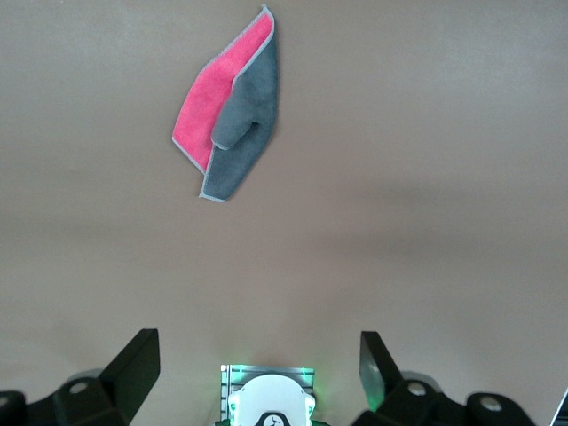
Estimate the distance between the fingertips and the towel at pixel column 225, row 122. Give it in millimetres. ~419 millimetres
